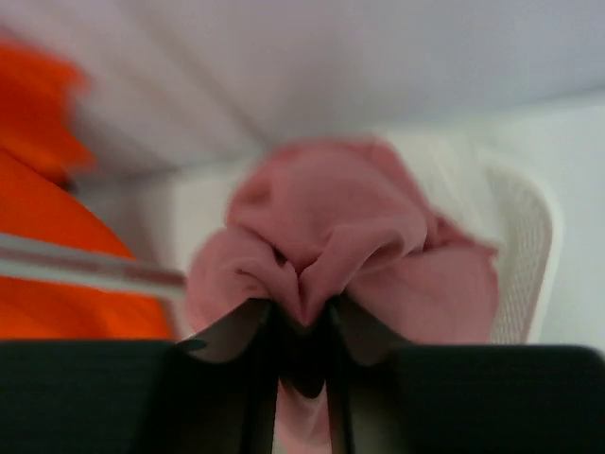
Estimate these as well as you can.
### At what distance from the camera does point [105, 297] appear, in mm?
418

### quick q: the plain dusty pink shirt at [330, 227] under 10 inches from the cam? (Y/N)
Y

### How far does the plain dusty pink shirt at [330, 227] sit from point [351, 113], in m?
0.365

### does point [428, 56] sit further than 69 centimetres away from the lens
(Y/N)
N

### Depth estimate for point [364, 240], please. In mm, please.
124

